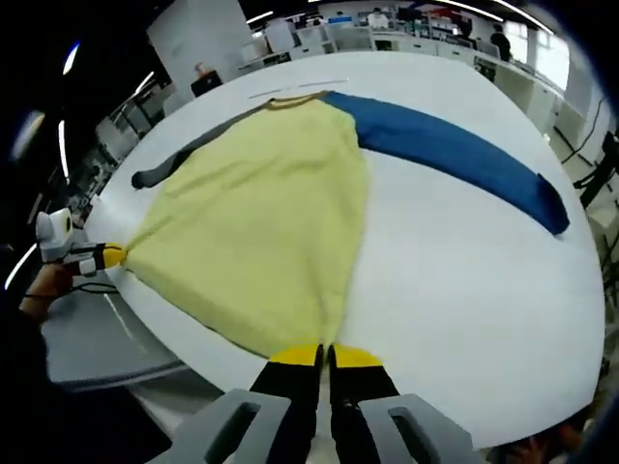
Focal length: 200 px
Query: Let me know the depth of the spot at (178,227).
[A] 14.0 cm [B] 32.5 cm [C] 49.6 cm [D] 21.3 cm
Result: D
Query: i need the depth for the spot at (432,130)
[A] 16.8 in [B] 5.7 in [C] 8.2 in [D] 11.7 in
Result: C
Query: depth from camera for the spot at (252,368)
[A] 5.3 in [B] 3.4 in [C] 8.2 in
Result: A
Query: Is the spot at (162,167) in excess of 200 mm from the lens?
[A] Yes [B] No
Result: A
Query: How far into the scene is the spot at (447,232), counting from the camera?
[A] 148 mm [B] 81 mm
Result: A
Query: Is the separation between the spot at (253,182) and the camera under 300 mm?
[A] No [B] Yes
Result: B
